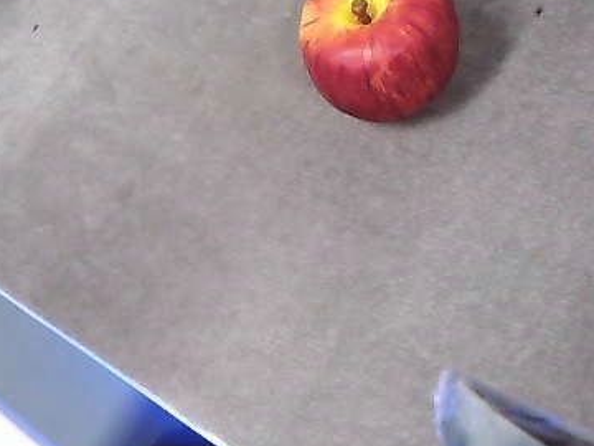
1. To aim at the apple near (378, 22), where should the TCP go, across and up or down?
83 millimeters to the right, 46 millimeters up.
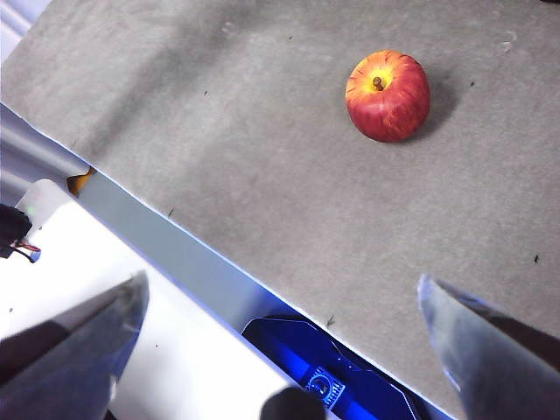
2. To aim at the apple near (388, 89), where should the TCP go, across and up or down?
83 millimeters to the right, 46 millimeters up.
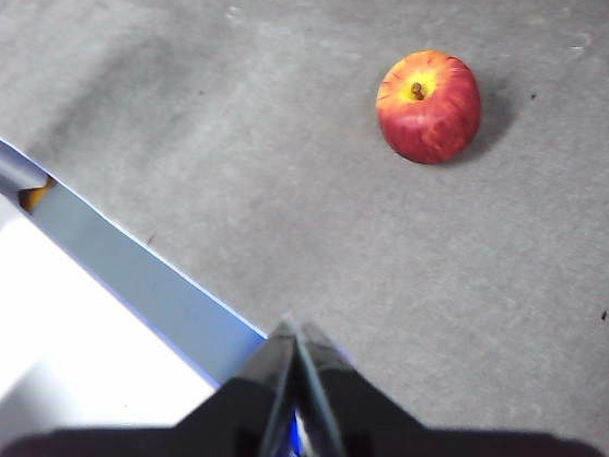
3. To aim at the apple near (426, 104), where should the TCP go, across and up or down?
86 millimeters to the right, 36 millimeters up.
